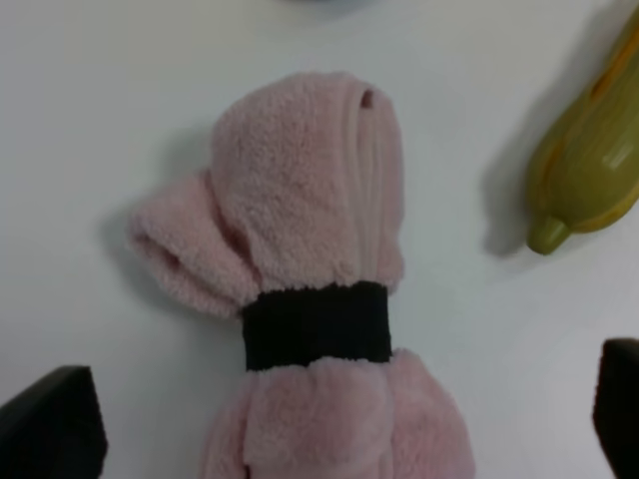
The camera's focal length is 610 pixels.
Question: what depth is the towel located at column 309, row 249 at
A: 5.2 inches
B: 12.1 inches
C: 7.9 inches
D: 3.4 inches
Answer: C

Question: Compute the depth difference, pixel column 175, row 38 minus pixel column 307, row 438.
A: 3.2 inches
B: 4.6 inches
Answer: B

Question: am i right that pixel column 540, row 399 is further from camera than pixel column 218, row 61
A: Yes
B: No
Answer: B

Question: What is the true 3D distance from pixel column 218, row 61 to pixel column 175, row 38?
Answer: 1.0 inches

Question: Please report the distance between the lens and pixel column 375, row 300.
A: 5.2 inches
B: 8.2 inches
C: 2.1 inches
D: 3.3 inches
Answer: B

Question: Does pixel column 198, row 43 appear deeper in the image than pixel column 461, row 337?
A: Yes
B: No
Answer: A

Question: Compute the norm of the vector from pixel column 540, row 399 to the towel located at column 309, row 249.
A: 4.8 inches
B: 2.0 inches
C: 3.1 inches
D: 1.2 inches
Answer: A

